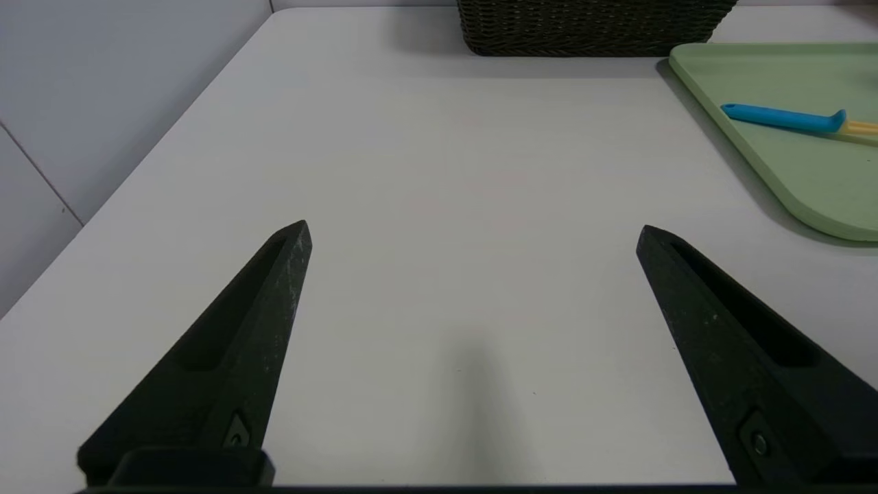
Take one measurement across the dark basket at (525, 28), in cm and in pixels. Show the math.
True size ~ 23.5 cm
Opposite edges: (462, 28), (715, 28)
Size in the image = 715 - 462 = 253 px
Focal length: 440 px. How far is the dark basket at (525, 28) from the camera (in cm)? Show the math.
Distance = focal length * true size / size in the image = 440 * 23.5 / 253 = 40.9 cm
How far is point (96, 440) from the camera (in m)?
0.062
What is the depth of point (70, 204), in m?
0.276
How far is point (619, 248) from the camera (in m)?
0.246
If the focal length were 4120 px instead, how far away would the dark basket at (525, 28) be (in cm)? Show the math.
Distance = focal length * true size / size in the image = 4120 * 23.5 / 253 = 382.7 cm
